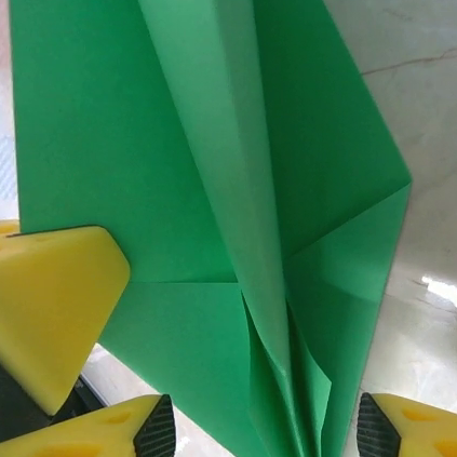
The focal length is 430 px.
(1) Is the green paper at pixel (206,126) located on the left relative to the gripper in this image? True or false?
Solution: true
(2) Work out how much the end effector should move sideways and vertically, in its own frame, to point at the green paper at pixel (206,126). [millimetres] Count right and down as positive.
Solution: (-12, -58)
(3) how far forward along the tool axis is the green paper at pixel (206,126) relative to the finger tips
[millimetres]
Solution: 18
